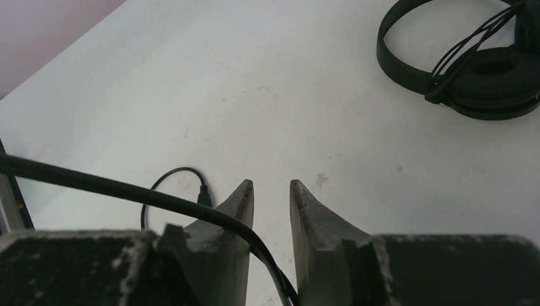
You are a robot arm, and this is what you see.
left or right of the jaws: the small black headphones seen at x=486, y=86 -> right
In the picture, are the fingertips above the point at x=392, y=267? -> yes
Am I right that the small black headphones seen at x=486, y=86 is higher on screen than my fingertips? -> yes
